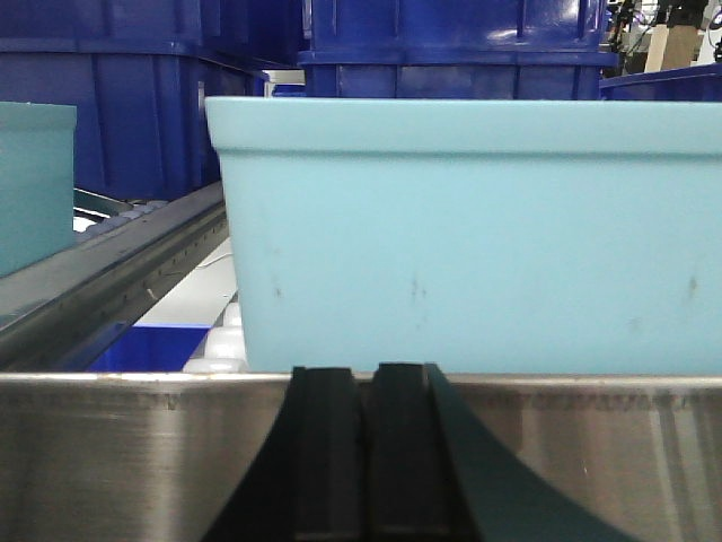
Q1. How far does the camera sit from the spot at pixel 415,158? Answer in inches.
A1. 8.2

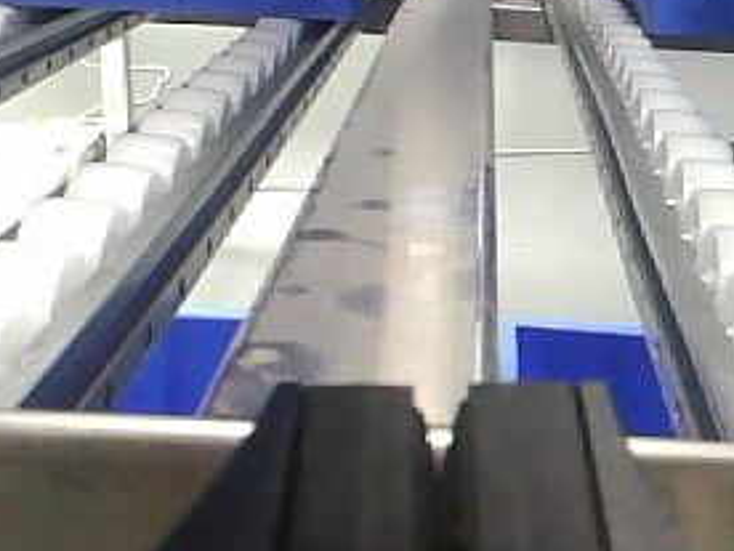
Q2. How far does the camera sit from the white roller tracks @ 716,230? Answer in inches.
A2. 14.6

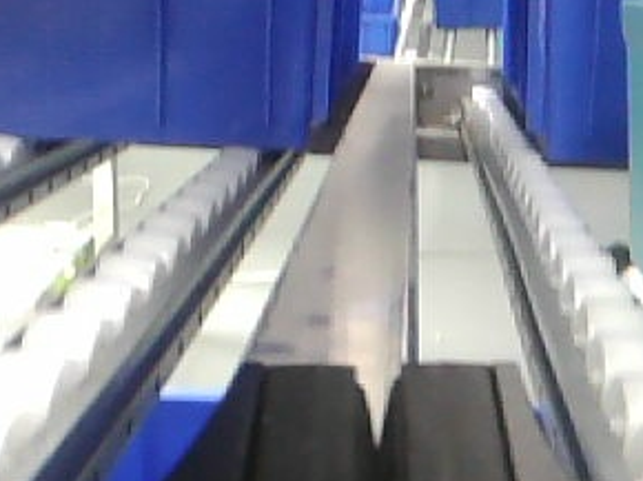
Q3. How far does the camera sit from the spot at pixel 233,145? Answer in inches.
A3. 26.1

